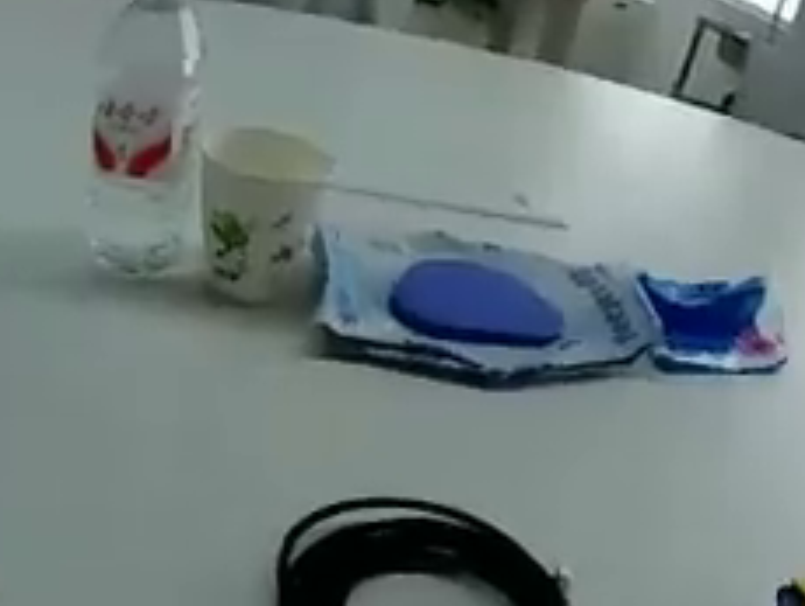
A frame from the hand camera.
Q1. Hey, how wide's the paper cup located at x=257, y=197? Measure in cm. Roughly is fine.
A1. Around 6 cm.

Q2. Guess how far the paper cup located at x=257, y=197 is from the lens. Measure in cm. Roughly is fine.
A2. Around 37 cm.

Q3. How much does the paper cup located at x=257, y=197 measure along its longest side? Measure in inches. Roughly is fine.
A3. Around 4 in.

